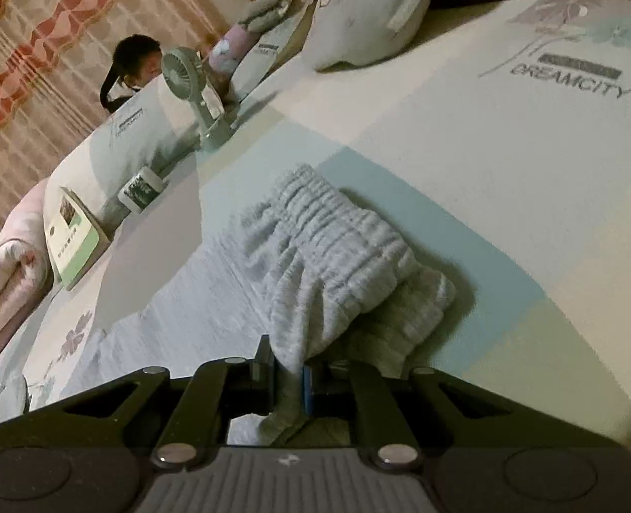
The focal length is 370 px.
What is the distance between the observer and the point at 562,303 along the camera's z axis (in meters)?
0.120

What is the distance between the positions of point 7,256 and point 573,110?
130.9 cm

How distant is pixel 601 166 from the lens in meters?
0.139

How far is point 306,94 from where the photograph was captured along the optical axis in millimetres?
530

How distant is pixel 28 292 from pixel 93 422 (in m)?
1.263

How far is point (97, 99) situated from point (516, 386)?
2.679 metres

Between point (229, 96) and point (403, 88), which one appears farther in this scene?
point (229, 96)

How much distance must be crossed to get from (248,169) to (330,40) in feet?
0.721

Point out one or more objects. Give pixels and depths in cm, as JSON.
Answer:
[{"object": "green booklet", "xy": [73, 235], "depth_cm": 77.7}, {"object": "person", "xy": [136, 59], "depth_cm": 117.4}, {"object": "small green fan", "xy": [196, 84], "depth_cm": 58.6}, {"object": "red patterned curtain", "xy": [25, 38], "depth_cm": 161.8}, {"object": "garment", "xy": [342, 265], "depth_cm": 14.0}]

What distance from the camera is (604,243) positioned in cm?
11.9

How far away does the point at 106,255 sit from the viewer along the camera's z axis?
2.275 feet

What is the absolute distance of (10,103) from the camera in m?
1.781

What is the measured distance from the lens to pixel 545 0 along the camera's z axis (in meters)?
0.284

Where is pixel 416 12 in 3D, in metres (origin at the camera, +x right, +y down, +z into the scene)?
(0.121, -0.279, 0.355)

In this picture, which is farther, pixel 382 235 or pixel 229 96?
pixel 229 96

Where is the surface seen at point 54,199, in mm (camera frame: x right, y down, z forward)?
(-705, -157, 833)

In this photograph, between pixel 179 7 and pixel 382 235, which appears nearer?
pixel 382 235

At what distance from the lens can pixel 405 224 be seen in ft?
0.678
